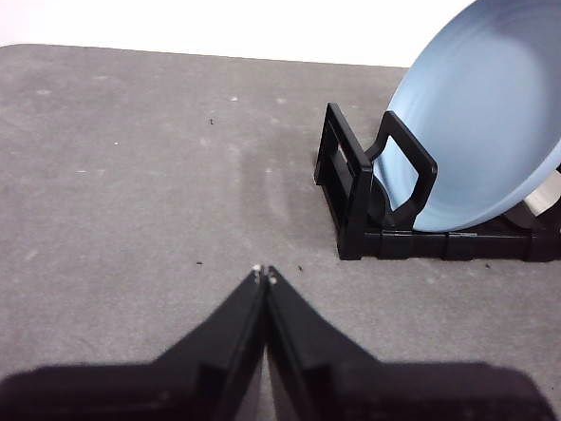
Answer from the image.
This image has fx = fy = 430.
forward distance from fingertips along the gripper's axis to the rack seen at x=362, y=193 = 6.2 in
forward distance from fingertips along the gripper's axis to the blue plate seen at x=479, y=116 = 8.9 in
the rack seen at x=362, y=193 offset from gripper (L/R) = 2.6 in to the right
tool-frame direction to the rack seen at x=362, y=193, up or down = down
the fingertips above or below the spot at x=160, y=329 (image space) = above
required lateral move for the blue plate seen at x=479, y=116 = right
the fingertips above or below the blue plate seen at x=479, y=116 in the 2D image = below
